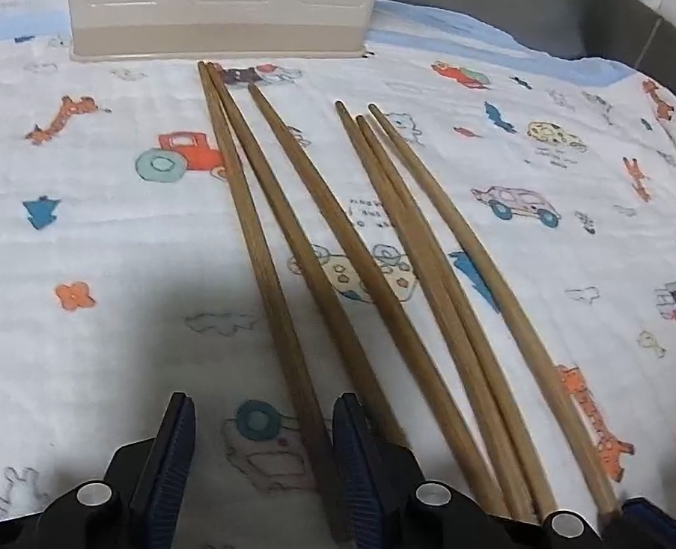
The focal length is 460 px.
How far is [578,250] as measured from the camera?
0.705 ft

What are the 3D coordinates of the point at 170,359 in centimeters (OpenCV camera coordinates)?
(-5.0, 2.5, 13.0)

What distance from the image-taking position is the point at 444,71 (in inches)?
12.00

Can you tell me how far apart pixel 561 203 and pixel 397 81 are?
0.125 metres

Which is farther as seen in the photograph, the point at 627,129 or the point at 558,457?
the point at 627,129

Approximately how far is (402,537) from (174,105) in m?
0.208

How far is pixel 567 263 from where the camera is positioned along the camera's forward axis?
20.5cm

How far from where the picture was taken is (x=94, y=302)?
0.134 meters

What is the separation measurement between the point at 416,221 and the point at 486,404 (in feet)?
0.262

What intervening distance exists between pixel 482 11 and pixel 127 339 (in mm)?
438

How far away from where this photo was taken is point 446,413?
0.458 ft

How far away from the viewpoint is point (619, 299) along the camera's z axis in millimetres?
202

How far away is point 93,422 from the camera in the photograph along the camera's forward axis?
111 millimetres

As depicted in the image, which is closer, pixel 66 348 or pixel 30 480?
pixel 30 480

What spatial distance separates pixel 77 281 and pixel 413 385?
0.382 feet

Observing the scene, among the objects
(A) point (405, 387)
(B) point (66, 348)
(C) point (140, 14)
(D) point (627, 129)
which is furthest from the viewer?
(D) point (627, 129)

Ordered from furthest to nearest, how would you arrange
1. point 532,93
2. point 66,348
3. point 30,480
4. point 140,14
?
1. point 532,93
2. point 140,14
3. point 66,348
4. point 30,480

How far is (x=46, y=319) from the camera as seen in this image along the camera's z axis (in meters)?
0.125

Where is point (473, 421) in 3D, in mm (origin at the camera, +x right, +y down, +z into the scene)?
(46, 47, 142)

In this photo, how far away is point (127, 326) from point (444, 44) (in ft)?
1.098

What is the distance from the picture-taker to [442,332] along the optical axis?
160 millimetres

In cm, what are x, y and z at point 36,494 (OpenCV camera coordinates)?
(-7.9, 6.0, 9.4)

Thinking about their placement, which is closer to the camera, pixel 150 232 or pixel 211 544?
pixel 211 544
